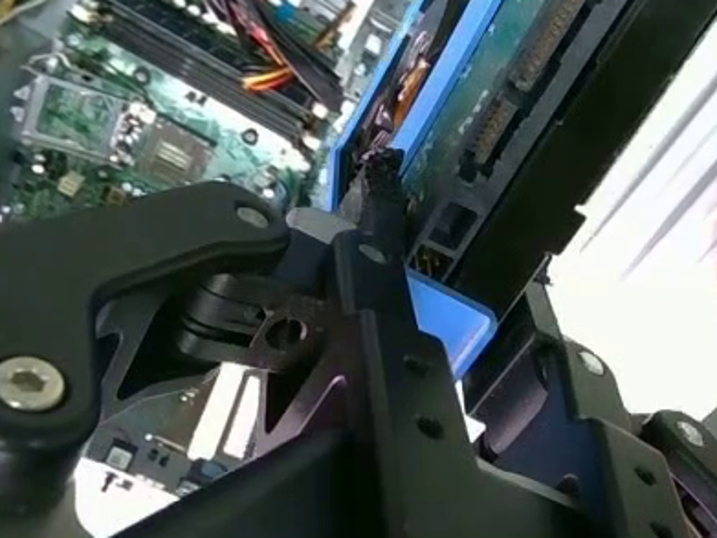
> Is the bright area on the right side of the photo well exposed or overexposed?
Overexposed
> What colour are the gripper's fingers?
Black
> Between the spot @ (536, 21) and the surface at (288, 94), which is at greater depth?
surface at (288, 94)
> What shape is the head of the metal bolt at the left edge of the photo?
The bolt head is round.
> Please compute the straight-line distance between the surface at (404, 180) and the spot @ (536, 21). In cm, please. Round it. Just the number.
5
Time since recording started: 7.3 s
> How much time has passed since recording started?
7.3 seconds have passed since recording started.
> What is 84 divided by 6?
14
